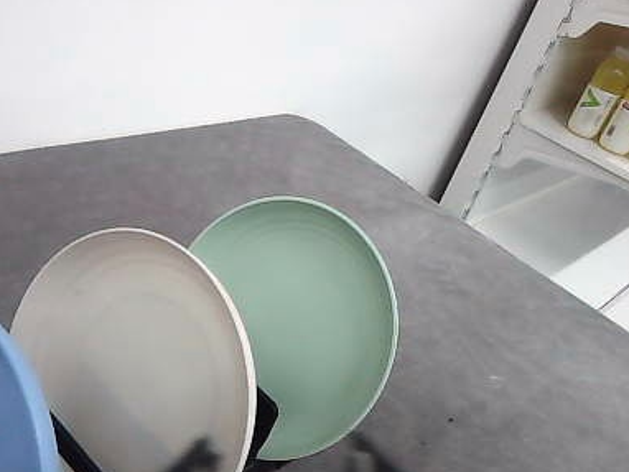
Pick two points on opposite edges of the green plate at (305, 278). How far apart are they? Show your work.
Actual span ≈ 19.1 cm
Opposite edges: (269, 198), (346, 432)
Span in the image = √((346 − 269)² + (432 − 198)²) = 246 px
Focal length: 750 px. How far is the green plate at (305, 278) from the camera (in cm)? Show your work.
Distance = focal length × actual span ÷ span in the image = 750 × 19.1 ÷ 246 = 58.2 cm
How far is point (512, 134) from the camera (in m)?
1.716
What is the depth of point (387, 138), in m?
1.519
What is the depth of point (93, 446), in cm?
50.2
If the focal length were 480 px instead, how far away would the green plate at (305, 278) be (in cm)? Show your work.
Distance = focal length × actual span ÷ span in the image = 480 × 19.1 ÷ 246 = 37.3 cm
